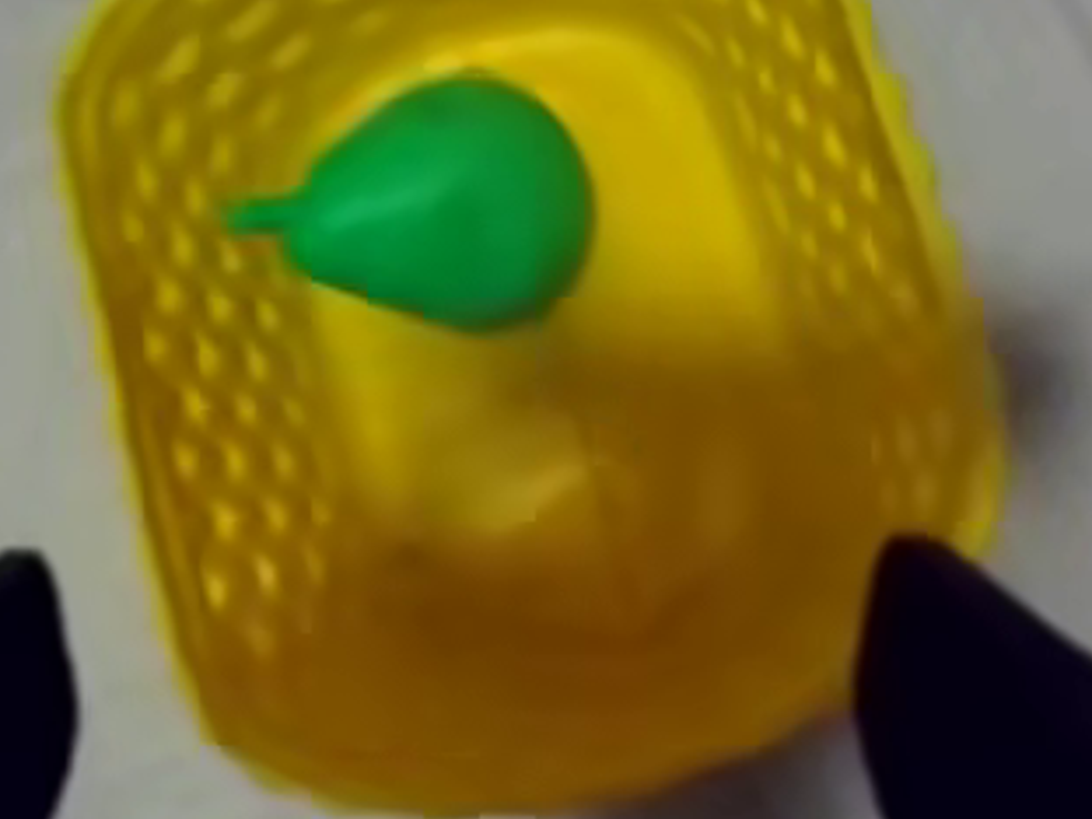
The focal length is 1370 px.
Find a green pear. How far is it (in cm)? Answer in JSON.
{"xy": [449, 204], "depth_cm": 34.4}
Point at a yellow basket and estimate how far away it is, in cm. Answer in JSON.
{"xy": [845, 152], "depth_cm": 31.3}
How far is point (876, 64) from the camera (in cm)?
27.2
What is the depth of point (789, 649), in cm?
29.4
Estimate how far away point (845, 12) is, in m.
0.276
